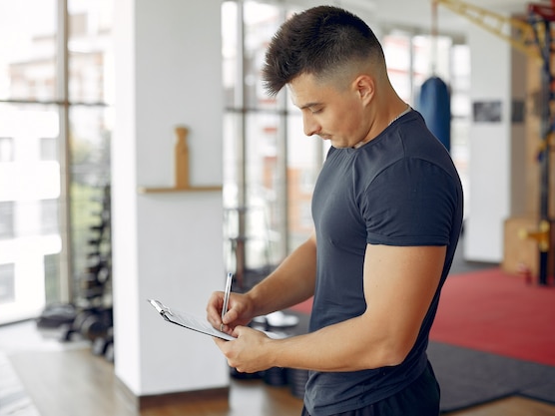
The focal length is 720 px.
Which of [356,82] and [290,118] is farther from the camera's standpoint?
[290,118]

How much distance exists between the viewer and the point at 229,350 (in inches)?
56.5

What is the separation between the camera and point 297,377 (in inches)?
170

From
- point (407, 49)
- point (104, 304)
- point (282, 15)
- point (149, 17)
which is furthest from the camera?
point (407, 49)

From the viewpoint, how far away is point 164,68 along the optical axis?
13.6 feet

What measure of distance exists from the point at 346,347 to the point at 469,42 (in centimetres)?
850

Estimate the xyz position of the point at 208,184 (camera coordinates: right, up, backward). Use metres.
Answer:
(-0.42, 0.14, -4.32)

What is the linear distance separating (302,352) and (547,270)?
22.5ft

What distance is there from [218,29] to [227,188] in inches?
171

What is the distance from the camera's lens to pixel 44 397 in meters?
4.47

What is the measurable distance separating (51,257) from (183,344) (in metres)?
3.12

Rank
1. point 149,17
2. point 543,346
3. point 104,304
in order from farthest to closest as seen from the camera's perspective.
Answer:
point 104,304, point 543,346, point 149,17

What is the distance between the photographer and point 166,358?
4219mm

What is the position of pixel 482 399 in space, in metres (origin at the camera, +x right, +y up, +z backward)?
(1.20, -1.12, -4.25)

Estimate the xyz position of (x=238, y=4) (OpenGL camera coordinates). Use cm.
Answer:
(-46, 236, -835)

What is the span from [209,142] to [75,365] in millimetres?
2043

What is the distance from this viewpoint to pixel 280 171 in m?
8.99

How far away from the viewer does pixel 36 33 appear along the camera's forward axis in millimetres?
6777

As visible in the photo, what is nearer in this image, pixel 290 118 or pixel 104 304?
pixel 104 304

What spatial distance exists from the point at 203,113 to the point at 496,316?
138 inches

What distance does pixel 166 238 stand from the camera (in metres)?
4.20

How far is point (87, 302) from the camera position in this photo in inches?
274
